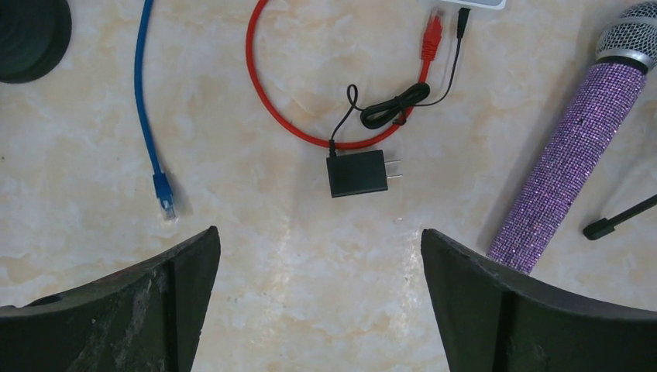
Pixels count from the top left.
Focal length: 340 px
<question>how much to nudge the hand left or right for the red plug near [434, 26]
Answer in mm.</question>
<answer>right: 97</answer>
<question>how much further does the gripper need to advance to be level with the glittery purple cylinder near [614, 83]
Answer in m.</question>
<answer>0.148</answer>
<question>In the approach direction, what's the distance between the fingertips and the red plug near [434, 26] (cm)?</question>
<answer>21.4</answer>
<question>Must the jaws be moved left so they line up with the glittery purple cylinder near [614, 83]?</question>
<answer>no</answer>
